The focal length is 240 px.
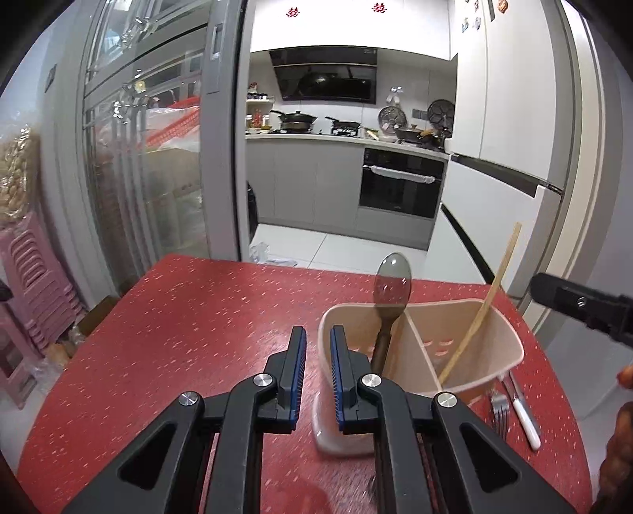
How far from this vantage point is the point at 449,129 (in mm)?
1684

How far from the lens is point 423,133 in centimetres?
143.4

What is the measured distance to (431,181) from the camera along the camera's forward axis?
1535 mm

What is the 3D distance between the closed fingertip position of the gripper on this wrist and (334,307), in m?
0.041

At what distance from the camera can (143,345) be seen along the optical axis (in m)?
0.269

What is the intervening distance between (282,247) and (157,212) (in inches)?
48.02

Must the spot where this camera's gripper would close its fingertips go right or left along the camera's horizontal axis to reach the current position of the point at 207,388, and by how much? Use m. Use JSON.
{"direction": "left", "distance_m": 0.128}

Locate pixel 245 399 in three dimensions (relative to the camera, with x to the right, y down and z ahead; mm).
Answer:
(-24, 42, 69)

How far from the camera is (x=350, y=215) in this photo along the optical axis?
1859 mm

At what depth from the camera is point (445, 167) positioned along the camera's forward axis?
58.44 inches

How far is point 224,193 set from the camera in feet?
1.376

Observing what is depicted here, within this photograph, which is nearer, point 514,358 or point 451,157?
point 514,358

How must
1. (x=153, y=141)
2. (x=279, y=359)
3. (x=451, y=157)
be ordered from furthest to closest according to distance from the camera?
(x=451, y=157) → (x=153, y=141) → (x=279, y=359)

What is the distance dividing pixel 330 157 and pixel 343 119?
611mm

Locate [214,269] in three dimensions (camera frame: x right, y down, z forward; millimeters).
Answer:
(-207, -3, 452)

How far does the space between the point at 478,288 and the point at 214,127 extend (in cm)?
60.9

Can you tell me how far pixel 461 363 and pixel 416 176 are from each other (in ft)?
5.385

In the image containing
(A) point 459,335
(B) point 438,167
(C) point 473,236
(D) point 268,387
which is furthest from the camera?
(B) point 438,167

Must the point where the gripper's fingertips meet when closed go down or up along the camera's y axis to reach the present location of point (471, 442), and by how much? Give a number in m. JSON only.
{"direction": "down", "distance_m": 0.018}

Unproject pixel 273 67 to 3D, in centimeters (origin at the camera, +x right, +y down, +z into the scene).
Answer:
(-40.2, -180.1, 158.7)

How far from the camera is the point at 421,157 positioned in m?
1.502

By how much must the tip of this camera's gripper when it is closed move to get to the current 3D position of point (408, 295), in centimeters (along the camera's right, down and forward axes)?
(7.0, -1.5, 4.9)

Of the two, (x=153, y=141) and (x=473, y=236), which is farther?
(x=473, y=236)

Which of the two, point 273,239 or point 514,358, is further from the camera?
point 273,239

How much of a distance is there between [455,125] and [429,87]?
1.107 m

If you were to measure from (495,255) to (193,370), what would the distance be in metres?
0.717

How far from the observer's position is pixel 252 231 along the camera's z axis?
2.890 feet
